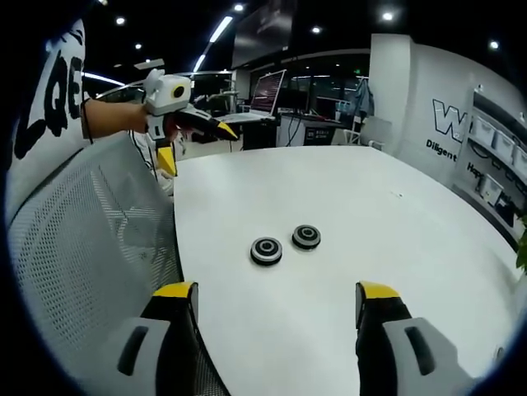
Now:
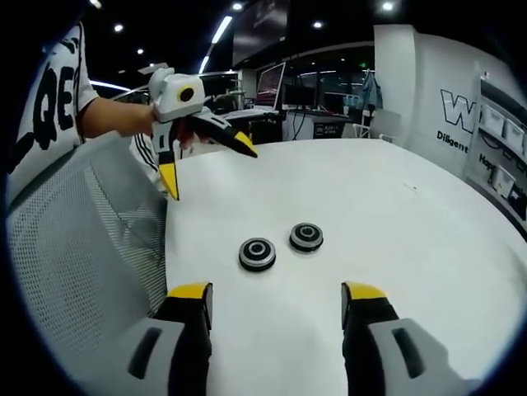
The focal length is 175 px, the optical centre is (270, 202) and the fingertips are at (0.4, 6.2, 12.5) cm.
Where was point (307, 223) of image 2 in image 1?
[307, 225]
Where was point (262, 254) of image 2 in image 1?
[271, 251]
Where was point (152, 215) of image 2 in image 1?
[158, 216]
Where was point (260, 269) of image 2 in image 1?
[269, 264]
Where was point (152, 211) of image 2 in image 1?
[159, 212]
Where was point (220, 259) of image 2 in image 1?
[230, 255]
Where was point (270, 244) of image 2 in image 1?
[277, 243]
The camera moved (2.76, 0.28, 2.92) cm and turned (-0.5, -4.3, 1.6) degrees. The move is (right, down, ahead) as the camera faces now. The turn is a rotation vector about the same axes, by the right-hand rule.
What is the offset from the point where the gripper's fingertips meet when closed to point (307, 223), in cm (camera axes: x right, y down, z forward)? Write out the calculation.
In image 1: (307, 225)
Lens distortion: small
Corrected for the turn = (307, 225) rotated by (0.5, 4.3, -1.6) degrees = (322, 223)
Parallax in x = 322 - 307 = 15 px
Pixels from centre = 322 - 270 = 52 px
Depth = (focal length * move right - pixels from centre * move ahead) / parallax = (175 * 2.76 - 52 * 2.92) / 15 = (483 - 151.84) / 15 = 331.16 / 15 = 22.1 cm
Right of the camera = (x - centre x) * depth / focal length = (307 - 270) * 22.1 / 175 = 4.7 cm
Down from the camera = (y - centre y) * depth / focal length = (223 - 202) * 22.1 / 175 = 2.7 cm
Offset = (right, down, depth) - fingertips = (4.7, 2.7, 22.1) - (0.4, 6.2, 12.5) = (4.3, -3.5, 9.6) cm
Between the fingers? no
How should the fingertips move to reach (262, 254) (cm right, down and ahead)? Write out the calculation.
In image 1: (271, 251)
Lens distortion: small
Corrected for the turn = (271, 251) rotated by (0.5, 4.3, -1.6) degrees = (285, 249)
Parallax in x = 285 - 262 = 23 px
Pixels from centre = 285 - 270 = 15 px
Depth = (focal length * move right - pixels from centre * move ahead) / parallax = (175 * 2.76 - 15 * 2.92) / 23 = (483 - 43.8) / 23 = 439.2 / 23 = 19.1 cm
Right of the camera = (x - centre x) * depth / focal length = (262 - 270) * 19.1 / 175 = -0.9 cm
Down from the camera = (y - centre y) * depth / focal length = (254 - 202) * 19.1 / 175 = 5.7 cm
Offset = (right, down, depth) - fingertips = (-0.9, 5.7, 19.1) - (0.4, 6.2, 12.5) = (-1.3, -0.5, 6.6) cm
Between the fingers? no
